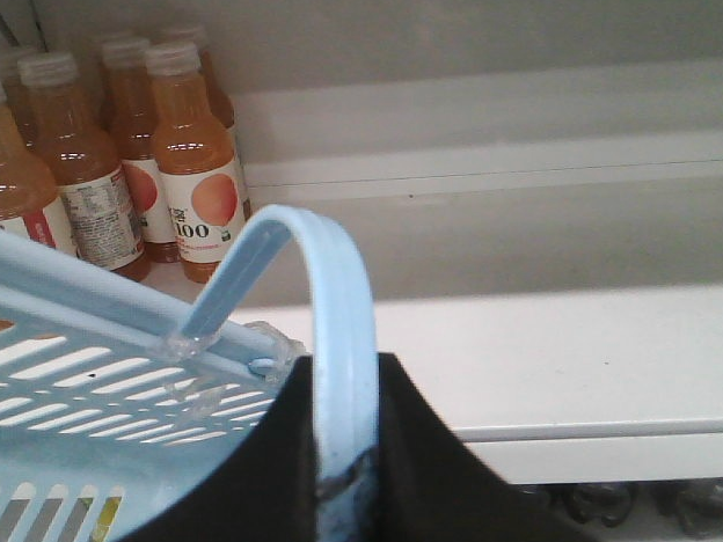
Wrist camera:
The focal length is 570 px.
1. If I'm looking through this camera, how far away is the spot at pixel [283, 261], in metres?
approximately 0.521 metres
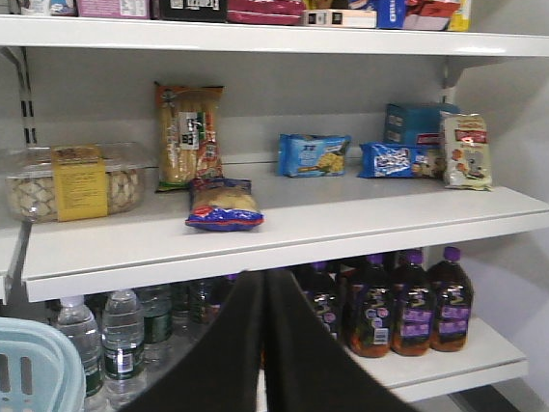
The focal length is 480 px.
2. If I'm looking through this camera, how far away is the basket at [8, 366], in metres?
approximately 0.362 metres
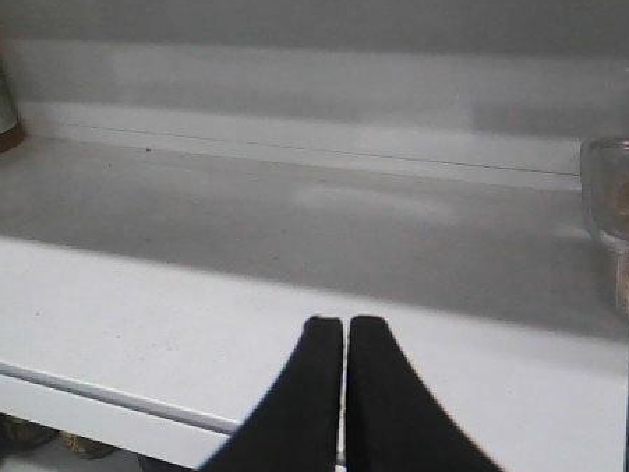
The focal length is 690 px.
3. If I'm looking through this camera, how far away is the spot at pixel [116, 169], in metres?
approximately 0.786 metres
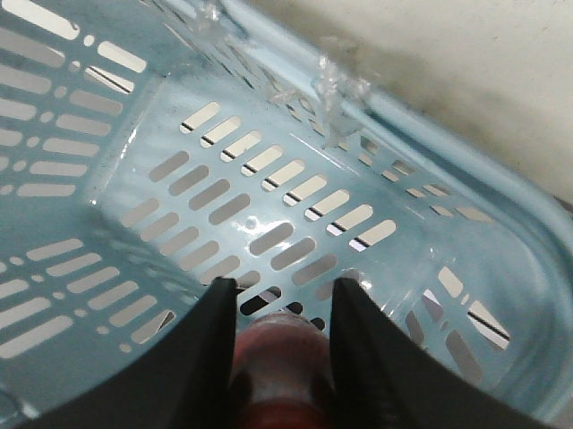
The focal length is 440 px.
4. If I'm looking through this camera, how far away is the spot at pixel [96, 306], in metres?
approximately 0.282 metres
